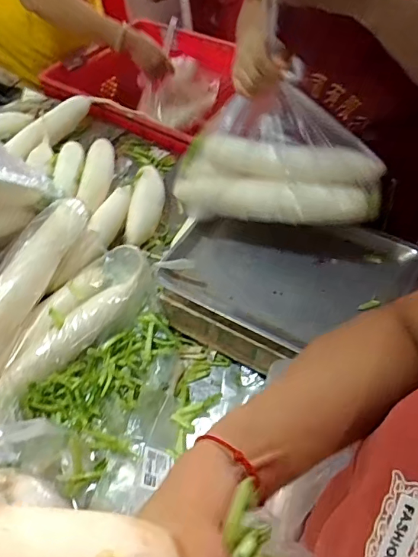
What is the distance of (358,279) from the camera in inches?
25.46

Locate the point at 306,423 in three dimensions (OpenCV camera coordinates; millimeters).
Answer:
(66, 98, 297)

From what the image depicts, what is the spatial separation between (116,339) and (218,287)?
175 mm

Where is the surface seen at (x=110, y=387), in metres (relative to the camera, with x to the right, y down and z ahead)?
(-0.146, 0.161, 0.651)

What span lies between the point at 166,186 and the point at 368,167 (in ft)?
1.511

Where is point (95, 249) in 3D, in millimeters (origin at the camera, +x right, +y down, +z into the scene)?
(-205, -53, 794)

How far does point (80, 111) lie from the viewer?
1.078 metres

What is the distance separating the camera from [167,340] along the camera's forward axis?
68.1 cm

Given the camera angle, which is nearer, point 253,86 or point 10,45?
point 253,86

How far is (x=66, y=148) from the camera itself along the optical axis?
928mm

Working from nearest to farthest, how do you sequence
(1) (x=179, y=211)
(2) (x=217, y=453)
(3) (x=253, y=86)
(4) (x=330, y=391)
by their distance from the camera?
(2) (x=217, y=453), (4) (x=330, y=391), (3) (x=253, y=86), (1) (x=179, y=211)

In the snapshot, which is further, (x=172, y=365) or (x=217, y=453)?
(x=172, y=365)

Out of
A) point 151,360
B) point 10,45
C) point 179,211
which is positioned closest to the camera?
point 151,360

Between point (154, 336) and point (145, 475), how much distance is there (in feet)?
0.715

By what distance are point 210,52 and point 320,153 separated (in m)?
0.861

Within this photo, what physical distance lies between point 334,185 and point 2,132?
29.24 inches

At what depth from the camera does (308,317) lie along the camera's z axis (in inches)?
25.34

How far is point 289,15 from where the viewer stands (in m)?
0.559

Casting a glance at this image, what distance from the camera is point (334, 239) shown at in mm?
686

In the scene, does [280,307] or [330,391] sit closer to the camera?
[330,391]

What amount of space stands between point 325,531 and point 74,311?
0.475 meters

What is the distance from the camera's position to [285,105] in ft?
1.936

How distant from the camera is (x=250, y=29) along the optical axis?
96.5 centimetres
